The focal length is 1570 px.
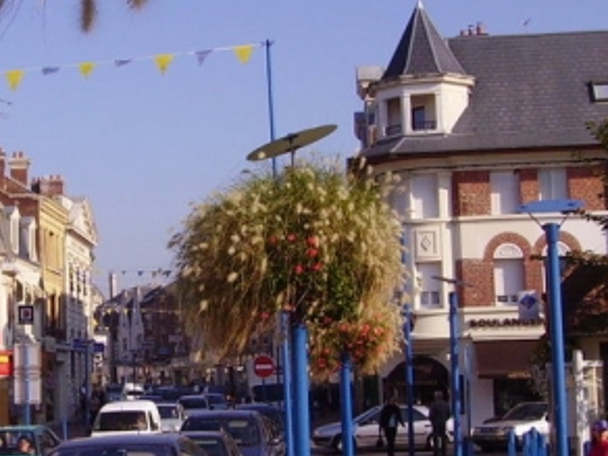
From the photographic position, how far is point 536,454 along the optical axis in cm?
2285

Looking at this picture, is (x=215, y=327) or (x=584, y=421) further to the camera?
(x=584, y=421)

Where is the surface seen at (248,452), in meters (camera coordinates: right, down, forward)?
(-0.94, 3.80, 26.67)

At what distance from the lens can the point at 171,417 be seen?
4298cm

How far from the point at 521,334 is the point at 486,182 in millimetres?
4844

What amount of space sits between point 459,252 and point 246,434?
22824 millimetres

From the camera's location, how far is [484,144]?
49858 mm

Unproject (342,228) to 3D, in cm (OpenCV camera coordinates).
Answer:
(41, 0, 1710)

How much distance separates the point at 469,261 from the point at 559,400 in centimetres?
3126

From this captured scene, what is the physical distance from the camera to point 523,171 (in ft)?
163

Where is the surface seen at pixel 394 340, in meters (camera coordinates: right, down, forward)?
(1.30, 1.63, 23.06)

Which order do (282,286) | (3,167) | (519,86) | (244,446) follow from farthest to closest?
(3,167)
(519,86)
(244,446)
(282,286)

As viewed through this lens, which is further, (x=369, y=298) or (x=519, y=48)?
(x=519, y=48)

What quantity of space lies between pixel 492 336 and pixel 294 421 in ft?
112

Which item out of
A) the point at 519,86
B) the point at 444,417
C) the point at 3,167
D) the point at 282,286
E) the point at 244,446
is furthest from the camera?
the point at 3,167

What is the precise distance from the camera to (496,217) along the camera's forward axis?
163 feet

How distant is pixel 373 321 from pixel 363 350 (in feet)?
5.40

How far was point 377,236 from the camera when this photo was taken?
17.6m

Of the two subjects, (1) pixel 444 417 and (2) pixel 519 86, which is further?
(2) pixel 519 86

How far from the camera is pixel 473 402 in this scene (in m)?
50.2

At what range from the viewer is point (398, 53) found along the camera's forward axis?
5228cm

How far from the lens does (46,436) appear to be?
90.4ft

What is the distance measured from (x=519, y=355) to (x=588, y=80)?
30.9 ft
